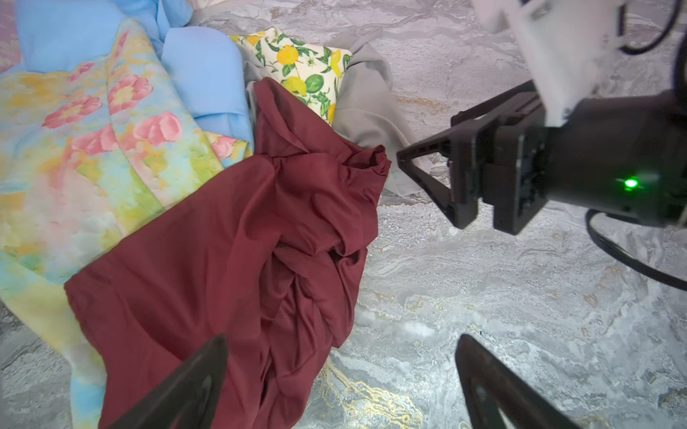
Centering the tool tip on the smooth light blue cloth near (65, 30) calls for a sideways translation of 30.3 centimeters to the left.
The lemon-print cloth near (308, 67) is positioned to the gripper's left.
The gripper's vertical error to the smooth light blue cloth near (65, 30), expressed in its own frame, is 13.5 centimeters up.
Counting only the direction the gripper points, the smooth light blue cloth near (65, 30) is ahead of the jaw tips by 26.6 centimeters.
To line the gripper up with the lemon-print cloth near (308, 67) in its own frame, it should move 3.1 centimeters to the left and 10.0 centimeters up.
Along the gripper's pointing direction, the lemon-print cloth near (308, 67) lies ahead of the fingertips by 24.0 centimeters.
